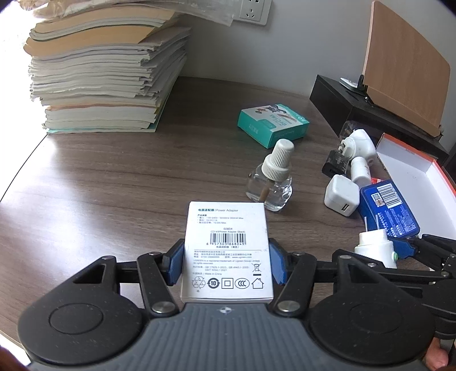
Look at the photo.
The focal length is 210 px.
Seen from the camera, of the white barcode box at (227, 263) and the ribbed white cap at (276, 168) the further one is the ribbed white cap.
The longest side of the ribbed white cap at (276, 168) is approximately 4.1cm.
For the ribbed white cap at (276, 168), the width is 2.3cm.
The depth of the green box at (268, 124) is 29.4cm.
